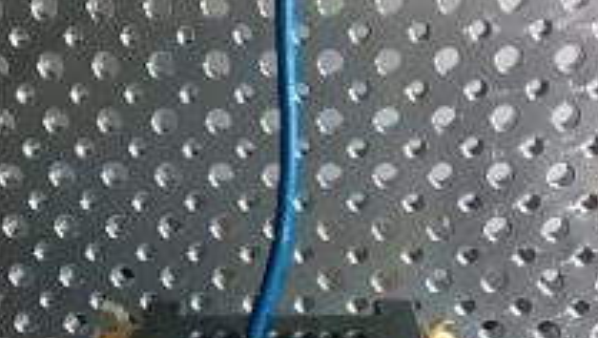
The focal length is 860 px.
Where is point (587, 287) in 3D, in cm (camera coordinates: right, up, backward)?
(10.5, -4.3, -31.6)

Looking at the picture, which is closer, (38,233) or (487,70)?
(487,70)

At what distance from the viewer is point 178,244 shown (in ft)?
1.05

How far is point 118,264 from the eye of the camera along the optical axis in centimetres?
32.5

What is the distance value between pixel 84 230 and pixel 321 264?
3.57 inches

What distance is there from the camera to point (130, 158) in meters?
0.32

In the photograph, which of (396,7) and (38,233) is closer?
(396,7)

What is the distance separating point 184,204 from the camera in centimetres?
31.8

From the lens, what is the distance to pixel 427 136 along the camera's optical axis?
0.31 meters

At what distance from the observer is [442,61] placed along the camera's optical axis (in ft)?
1.00

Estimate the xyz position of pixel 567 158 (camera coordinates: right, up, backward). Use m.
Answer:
(0.093, 0.003, -0.306)

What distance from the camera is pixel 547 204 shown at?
12.21 inches

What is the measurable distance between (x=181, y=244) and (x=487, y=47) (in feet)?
0.43

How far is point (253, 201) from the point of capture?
1.048ft

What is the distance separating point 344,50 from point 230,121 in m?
0.05

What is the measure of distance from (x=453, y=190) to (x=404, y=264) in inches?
1.29

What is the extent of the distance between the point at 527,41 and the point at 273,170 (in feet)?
0.32

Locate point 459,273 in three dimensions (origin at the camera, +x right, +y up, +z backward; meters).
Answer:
(0.059, -0.039, -0.318)

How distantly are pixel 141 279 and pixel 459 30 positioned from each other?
14.7 cm

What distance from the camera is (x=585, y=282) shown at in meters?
0.32
